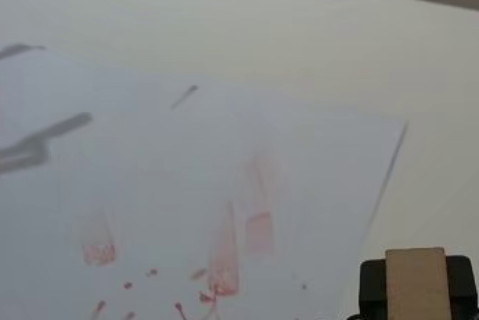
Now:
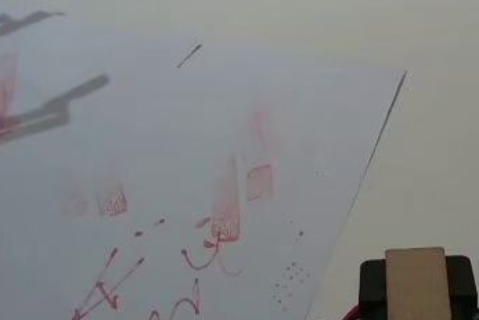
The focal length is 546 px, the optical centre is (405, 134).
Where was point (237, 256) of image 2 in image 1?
[236, 312]
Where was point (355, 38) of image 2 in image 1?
[354, 86]
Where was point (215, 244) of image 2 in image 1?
[212, 298]
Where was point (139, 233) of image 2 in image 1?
[128, 284]
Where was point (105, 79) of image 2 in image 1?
[88, 118]
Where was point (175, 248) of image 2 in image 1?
[168, 302]
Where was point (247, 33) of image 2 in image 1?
[243, 77]
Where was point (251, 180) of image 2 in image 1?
[249, 230]
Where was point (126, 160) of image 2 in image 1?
[115, 204]
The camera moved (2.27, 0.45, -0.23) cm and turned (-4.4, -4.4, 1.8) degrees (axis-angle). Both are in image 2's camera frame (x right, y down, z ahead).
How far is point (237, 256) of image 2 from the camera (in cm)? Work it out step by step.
In image 1: (236, 312)
Lens distortion: small
With the camera's turn undone = (236, 312) rotated by (4.4, 4.4, -1.8) degrees = (289, 268)
Shift in x = 289 − 237 = 52 px
Pixels from centre = 289 − 405 = -116 px
Depth = (focal length × move right − pixels from centre × move ahead) / shift = (546 × 2.27 − (-116) × (-0.23)) / 52 = (1239.42 − 26.68) / 52 = 1212.74 / 52 = 23.3 cm
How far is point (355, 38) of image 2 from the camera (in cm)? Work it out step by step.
In image 1: (354, 86)
Lens distortion: small
With the camera's turn undone = (354, 86) rotated by (4.4, 4.4, -1.8) degrees = (394, 45)
Shift in x = 394 − 355 = 39 px
Pixels from centre = 394 − 405 = -11 px
Depth = (focal length × move right − pixels from centre × move ahead) / shift = (546 × 2.27 − (-11) × (-0.23)) / 39 = (1239.42 − 2.53) / 39 = 1236.89 / 39 = 31.7 cm
